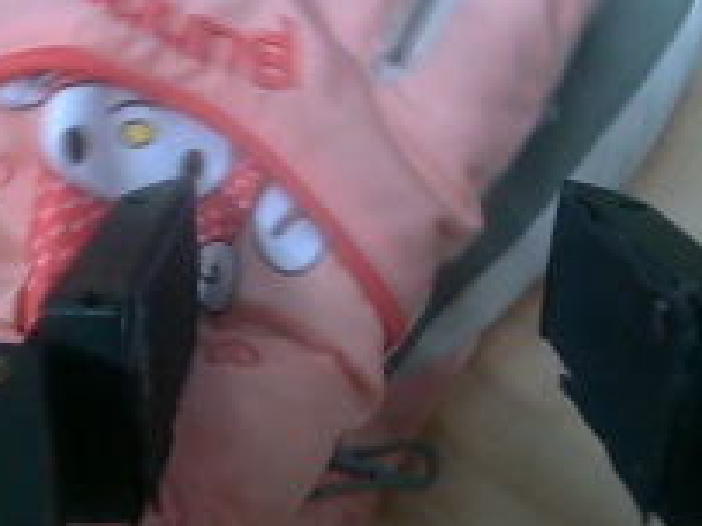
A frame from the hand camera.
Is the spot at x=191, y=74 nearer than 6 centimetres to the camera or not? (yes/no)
no

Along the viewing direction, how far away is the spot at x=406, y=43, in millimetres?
Around 110 millimetres.

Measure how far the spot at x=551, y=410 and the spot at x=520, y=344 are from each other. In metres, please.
I'd say 0.014 metres.

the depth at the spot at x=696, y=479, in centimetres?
Depth: 7.5 centimetres.

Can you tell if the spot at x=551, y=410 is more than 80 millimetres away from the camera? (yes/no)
yes

